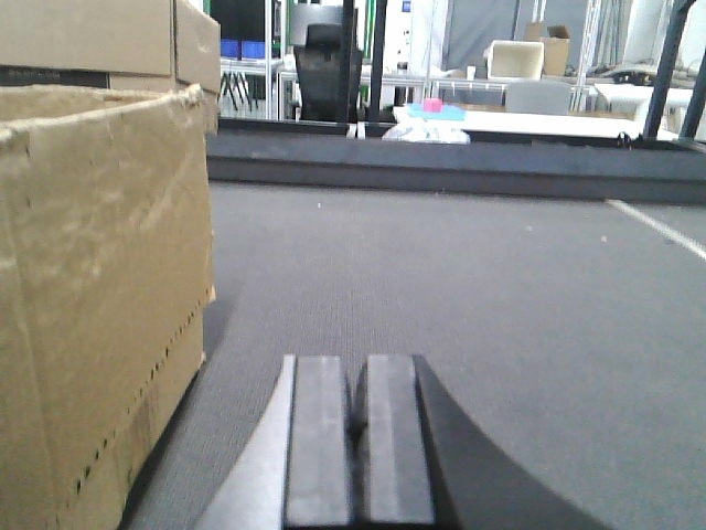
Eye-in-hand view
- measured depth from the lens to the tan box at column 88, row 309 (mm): 229
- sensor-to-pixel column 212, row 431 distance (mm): 321
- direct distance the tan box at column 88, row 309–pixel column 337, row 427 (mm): 177
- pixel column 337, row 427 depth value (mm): 90
